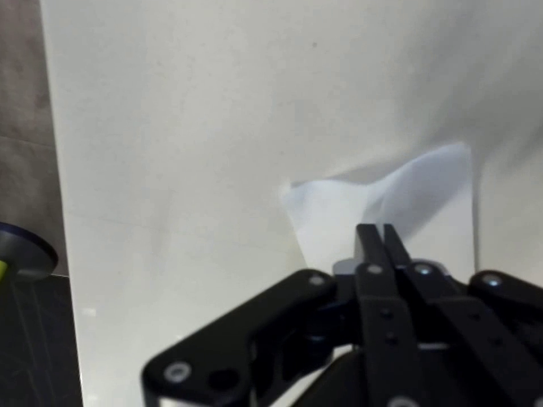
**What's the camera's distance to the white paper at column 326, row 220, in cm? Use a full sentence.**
Along the camera's viewing axis, the white paper at column 326, row 220 is 19.3 cm out.

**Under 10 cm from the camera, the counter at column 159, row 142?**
no

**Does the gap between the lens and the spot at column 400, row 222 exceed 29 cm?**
no

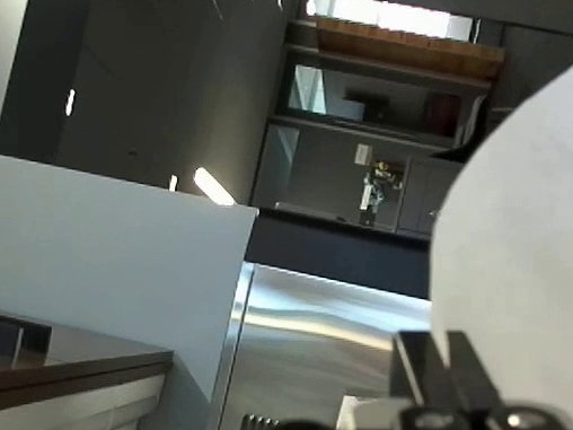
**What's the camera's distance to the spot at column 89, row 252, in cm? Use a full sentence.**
Along the camera's viewing axis, the spot at column 89, row 252 is 170.0 cm out.

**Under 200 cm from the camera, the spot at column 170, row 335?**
yes

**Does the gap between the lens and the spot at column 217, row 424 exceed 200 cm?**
no

